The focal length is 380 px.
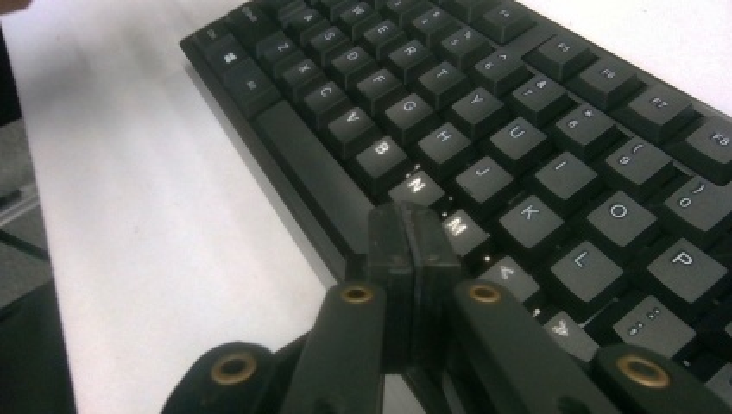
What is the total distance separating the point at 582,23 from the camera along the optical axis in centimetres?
17.5

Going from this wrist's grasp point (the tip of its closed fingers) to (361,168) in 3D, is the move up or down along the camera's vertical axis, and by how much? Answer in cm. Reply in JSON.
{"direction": "up", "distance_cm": 2.0}

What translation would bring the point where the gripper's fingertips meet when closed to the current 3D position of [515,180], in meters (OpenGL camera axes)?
(0.037, 0.015, -0.002)

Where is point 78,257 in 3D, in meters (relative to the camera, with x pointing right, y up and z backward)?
(-0.116, -0.021, -0.150)

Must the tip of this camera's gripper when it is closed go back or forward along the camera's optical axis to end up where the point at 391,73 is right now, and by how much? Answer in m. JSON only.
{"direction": "forward", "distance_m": 0.033}

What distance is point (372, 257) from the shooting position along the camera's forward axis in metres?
0.08

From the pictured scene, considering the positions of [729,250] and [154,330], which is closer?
[729,250]

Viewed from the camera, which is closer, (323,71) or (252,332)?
(252,332)

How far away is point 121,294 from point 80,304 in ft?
0.05

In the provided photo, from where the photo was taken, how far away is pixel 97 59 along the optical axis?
21.7 centimetres

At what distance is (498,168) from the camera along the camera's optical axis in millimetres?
117

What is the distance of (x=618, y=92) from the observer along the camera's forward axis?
0.12 m

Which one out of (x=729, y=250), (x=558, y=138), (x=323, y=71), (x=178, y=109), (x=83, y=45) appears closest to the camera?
(x=729, y=250)

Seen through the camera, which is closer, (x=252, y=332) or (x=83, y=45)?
(x=252, y=332)

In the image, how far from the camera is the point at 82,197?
0.545 ft

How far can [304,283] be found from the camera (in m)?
0.13

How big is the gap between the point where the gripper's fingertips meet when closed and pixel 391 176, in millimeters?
20

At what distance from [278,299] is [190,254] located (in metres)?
0.04

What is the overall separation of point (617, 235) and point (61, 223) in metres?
0.21

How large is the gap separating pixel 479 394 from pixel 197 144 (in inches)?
6.20

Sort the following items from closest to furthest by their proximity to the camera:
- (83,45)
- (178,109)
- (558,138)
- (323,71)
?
(558,138)
(323,71)
(178,109)
(83,45)

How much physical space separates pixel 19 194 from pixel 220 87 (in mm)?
1236

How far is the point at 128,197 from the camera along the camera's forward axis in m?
0.16

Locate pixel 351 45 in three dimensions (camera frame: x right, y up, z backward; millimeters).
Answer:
(-6, 69, -159)

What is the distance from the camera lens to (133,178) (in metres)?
0.17

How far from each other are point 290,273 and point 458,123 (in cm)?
7.9

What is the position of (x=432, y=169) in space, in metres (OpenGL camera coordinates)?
(0.022, 0.012, -0.124)
